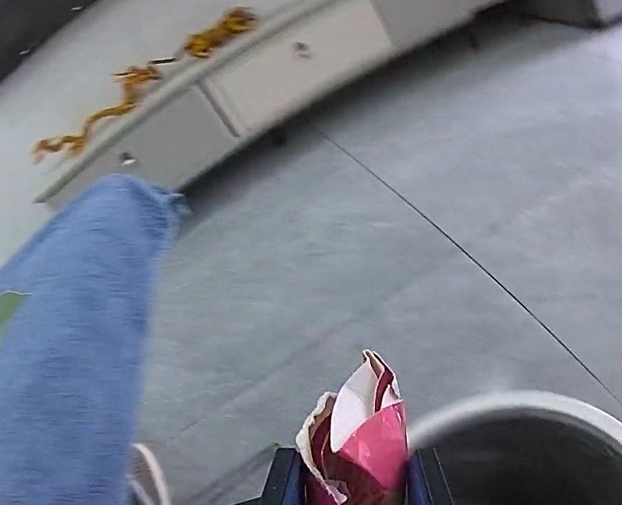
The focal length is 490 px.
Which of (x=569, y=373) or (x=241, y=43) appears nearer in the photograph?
(x=569, y=373)

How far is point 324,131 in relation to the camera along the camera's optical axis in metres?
1.588

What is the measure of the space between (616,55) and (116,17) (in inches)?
62.82

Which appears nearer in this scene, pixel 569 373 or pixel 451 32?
pixel 569 373

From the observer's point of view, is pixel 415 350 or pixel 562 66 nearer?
pixel 415 350

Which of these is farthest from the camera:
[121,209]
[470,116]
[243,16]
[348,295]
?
[243,16]

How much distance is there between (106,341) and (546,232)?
2.412 ft

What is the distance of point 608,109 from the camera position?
38.65 inches

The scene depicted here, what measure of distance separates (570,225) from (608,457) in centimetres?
58.9

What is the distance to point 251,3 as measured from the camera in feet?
5.235

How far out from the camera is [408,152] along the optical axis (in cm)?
122.5

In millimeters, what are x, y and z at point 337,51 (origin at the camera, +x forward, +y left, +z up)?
(1489, -72, 657)

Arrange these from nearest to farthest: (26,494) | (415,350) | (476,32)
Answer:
(26,494) → (415,350) → (476,32)

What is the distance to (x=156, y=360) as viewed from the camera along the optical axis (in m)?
1.093

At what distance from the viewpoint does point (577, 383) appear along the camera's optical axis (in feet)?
1.821

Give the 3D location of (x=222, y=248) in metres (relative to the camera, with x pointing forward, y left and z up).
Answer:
(1.323, 0.240, 0.013)

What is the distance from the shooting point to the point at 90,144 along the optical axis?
1.459 metres

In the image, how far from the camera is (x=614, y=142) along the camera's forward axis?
2.897 feet

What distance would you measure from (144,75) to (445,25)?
3.347 feet

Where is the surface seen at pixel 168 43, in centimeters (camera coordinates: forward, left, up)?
(157.5, 50.6, 75.5)

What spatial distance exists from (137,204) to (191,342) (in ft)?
2.091

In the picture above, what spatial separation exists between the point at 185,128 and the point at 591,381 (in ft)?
4.315

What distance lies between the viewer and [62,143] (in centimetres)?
150.5
